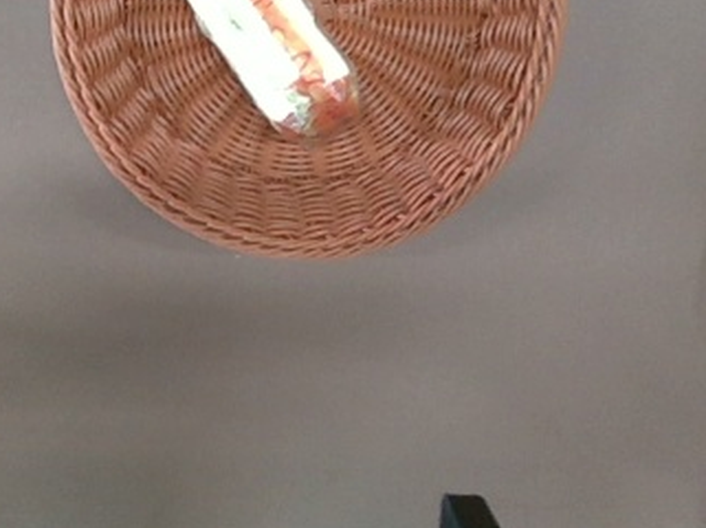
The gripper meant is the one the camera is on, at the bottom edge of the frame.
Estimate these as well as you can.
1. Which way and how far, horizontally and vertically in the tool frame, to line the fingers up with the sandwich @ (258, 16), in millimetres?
right by 14, up by 117
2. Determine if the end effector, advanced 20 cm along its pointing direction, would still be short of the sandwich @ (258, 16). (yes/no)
yes
